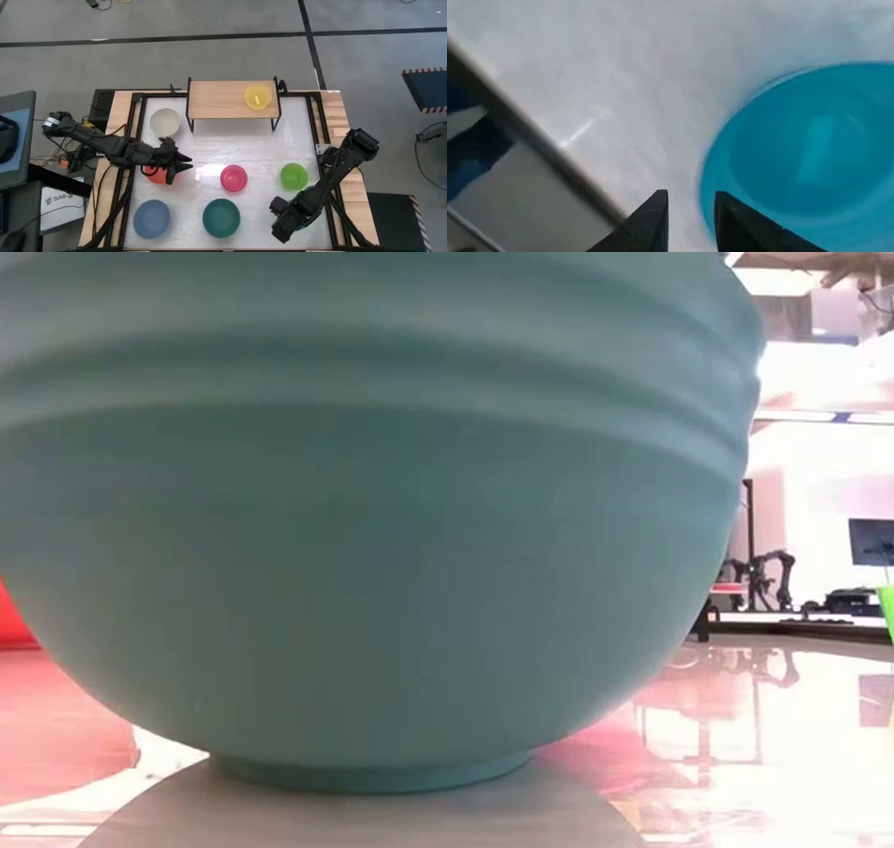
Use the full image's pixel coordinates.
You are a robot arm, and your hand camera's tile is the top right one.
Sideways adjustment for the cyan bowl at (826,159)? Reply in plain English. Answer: I need to move sideways to line up with the cyan bowl at (826,159), and the move is 85 millimetres to the right.
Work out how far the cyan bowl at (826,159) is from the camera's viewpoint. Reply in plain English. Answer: Along the camera's viewing axis, the cyan bowl at (826,159) is 166 millimetres out.
